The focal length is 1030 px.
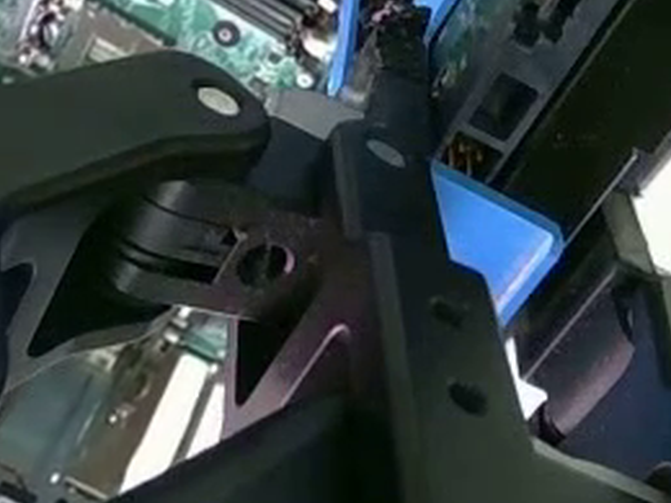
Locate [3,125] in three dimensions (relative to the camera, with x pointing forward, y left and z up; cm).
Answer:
(9.0, 2.8, 1.1)

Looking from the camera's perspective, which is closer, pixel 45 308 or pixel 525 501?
pixel 525 501

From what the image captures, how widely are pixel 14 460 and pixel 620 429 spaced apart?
36.1 centimetres

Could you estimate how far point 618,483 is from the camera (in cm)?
9.1

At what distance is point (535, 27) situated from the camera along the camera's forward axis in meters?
0.131

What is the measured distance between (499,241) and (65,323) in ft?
0.173

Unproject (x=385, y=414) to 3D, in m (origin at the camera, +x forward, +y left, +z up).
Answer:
(0.078, -0.004, -0.012)

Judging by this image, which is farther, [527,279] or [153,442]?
[153,442]

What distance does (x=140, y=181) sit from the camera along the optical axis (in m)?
0.096

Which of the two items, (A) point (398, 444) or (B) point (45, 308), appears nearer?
(A) point (398, 444)

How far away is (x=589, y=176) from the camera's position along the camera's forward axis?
0.136m

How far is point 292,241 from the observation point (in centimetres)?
11.2

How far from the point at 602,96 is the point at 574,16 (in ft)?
0.037

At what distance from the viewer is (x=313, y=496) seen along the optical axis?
76mm

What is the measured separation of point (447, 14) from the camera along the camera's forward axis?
0.156 meters

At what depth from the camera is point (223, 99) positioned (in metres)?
0.109

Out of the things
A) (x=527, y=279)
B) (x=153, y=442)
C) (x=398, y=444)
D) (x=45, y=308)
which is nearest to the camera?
(x=398, y=444)

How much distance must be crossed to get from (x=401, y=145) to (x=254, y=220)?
0.023 meters

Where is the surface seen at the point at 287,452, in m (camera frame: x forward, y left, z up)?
(0.078, 0.003, -0.015)

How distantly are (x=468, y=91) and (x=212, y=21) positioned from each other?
0.317 meters

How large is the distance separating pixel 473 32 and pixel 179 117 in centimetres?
5.7

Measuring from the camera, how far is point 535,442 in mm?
88

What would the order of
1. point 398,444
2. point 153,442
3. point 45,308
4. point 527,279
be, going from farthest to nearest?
point 153,442, point 527,279, point 45,308, point 398,444
